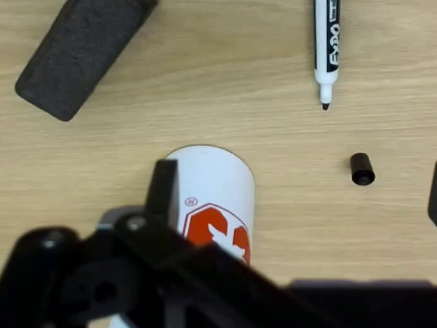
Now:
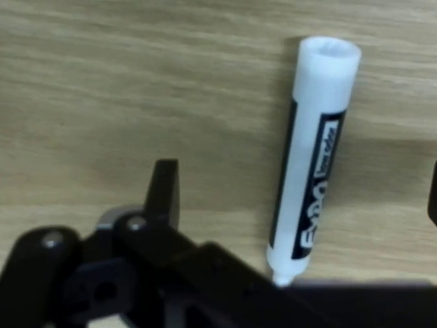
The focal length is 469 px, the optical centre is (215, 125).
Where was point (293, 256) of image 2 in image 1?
[328, 70]
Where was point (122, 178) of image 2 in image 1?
[233, 46]
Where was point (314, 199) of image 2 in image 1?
[332, 34]
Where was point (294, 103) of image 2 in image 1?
out of view
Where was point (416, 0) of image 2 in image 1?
out of view
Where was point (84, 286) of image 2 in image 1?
on the gripper
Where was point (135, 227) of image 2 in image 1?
on the gripper
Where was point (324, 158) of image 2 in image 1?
[333, 10]
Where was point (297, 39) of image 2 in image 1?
out of view
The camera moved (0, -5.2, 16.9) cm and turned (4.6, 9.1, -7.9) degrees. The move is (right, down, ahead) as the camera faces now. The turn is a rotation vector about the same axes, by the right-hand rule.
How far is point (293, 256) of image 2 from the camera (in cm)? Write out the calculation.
Same point in image 1: (328, 70)
Lens distortion: small
With the camera's turn undone = (328, 70) rotated by (-4.6, -9.1, 7.9) degrees = (255, 119)
Shift in y = 119 - 256 = -137 px
Pixels from centre = 119 - 125 = -6 px
Depth = (focal length * move down - pixels from centre * move ahead) / shift = (469 * (-5.2) - (-6) * 16.9) / (-137) = (-2438.8 - (-101.4)) / (-137) = -2337.4 / (-137) = 17.1 cm
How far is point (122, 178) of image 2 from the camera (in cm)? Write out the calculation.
Same point in image 1: (233, 46)
Lens distortion: small
With the camera's turn undone = (233, 46) rotated by (-4.6, -9.1, 7.9) degrees = (167, 82)
Shift in y = 82 - 178 = -96 px
Pixels from centre = 82 - 125 = -43 px
Depth = (focal length * move down - pixels from centre * move ahead) / shift = (469 * (-5.2) - (-43) * 16.9) / (-96) = (-2438.8 - (-726.7)) / (-96) = -1712.1 / (-96) = 17.8 cm
